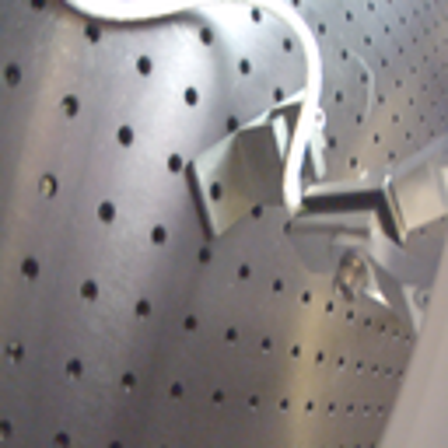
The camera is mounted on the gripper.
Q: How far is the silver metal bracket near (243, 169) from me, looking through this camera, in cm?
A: About 17.8 cm
